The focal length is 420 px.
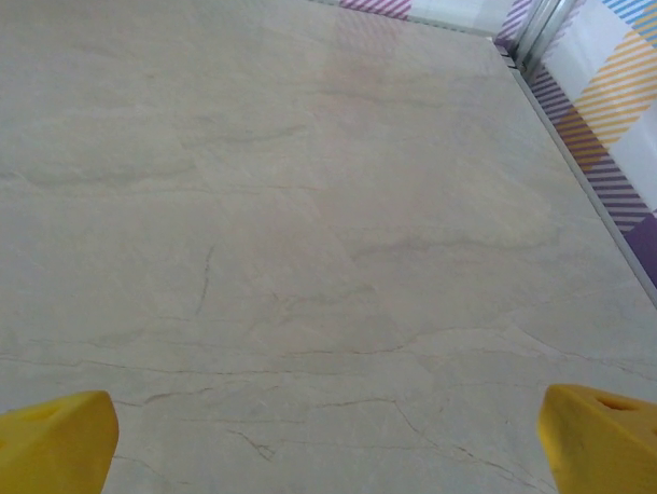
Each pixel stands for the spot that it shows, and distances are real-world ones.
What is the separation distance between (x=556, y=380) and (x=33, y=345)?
262 mm

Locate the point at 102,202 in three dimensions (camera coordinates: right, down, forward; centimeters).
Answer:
(-12.9, -2.6, 23.9)

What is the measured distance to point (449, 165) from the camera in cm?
33.9

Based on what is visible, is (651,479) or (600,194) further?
(600,194)

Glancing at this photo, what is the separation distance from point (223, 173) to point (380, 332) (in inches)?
5.65

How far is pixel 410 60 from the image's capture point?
1.454ft

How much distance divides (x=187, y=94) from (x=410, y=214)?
7.52 inches

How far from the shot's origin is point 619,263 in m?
0.310

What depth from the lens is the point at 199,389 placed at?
186 millimetres

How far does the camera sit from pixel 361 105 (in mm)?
367

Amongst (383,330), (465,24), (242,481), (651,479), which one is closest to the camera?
(651,479)

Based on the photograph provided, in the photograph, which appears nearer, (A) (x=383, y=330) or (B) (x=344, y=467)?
(B) (x=344, y=467)

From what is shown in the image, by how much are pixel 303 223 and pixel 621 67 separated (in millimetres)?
402

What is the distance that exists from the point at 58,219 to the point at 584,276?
33.0cm

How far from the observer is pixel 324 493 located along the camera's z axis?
0.171 metres

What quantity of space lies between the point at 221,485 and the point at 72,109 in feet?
0.841

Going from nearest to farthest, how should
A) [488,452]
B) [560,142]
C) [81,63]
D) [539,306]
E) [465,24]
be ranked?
[488,452] < [539,306] < [81,63] < [560,142] < [465,24]

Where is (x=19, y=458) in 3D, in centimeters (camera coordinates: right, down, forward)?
(-4.9, 3.4, 6.5)

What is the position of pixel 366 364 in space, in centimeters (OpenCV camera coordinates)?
(1.9, 5.9, 21.3)

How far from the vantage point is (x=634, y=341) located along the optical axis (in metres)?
0.265

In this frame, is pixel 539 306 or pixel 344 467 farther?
pixel 539 306

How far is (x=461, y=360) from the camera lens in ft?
0.745

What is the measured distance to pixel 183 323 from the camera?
0.671 ft
